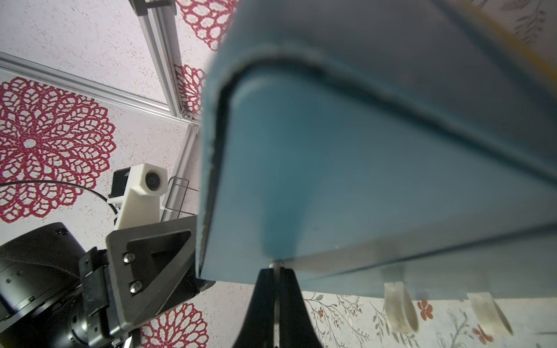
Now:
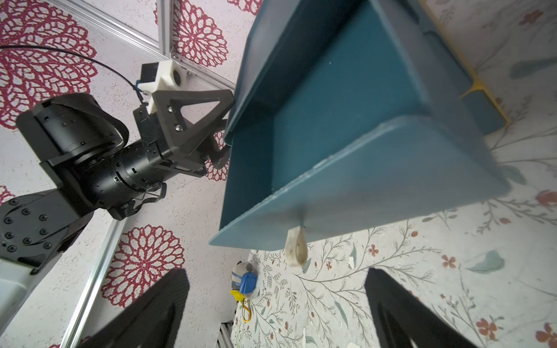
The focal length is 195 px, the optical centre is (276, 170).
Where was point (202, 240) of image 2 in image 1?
[226, 310]
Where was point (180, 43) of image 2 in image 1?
[189, 103]
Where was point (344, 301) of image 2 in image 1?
out of view
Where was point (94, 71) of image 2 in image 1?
[113, 146]
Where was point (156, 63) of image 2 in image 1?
[127, 167]
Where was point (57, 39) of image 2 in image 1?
[82, 123]
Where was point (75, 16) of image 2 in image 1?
[97, 98]
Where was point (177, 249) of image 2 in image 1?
[200, 325]
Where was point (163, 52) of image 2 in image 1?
[174, 114]
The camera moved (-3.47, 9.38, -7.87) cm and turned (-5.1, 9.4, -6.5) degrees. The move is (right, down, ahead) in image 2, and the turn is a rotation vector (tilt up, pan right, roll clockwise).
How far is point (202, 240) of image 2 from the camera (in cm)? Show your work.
In image 1: (226, 310)
Lens distortion: small, but non-square pixels can throw off triangulation
Depth: about 64.9 cm
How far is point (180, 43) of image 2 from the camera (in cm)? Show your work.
In image 1: (189, 103)
Lens distortion: small, but non-square pixels can throw off triangulation
Depth: about 61.2 cm
